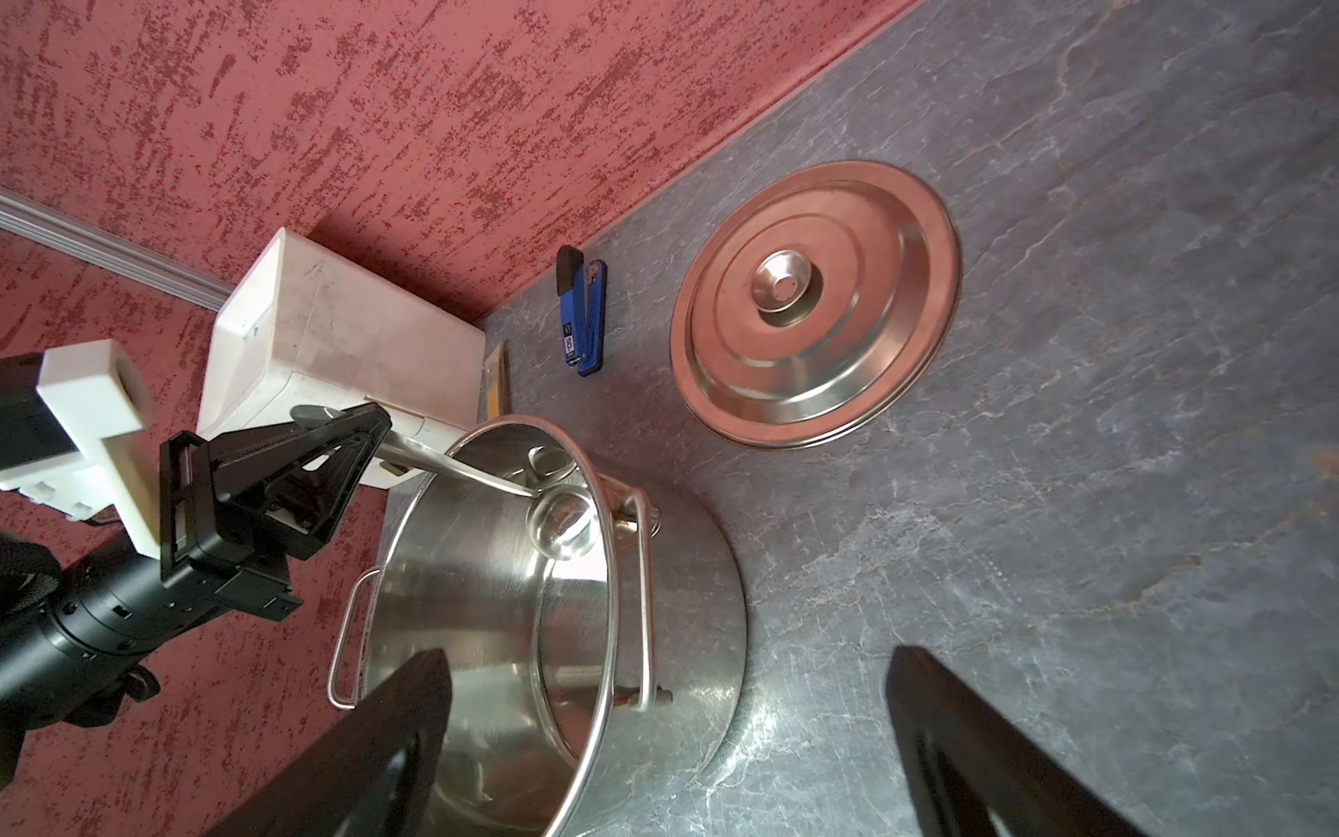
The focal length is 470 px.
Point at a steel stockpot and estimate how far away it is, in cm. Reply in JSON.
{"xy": [574, 594], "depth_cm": 47.1}
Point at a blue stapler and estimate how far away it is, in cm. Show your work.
Position in the image: (583, 277)
Endpoints: (581, 252), (581, 374)
Apparent size = 374 − 252 = 122 px
Actual size ≈ 14.8 cm
Depth = focal length × actual size / apparent size = 470 × 14.8 / 122 = 57.0 cm
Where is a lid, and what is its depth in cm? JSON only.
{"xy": [820, 286], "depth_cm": 39.5}
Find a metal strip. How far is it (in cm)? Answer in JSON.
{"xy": [202, 286], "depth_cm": 70.2}
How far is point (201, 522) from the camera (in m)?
0.221
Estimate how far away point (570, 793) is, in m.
0.220
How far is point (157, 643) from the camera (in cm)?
24.4
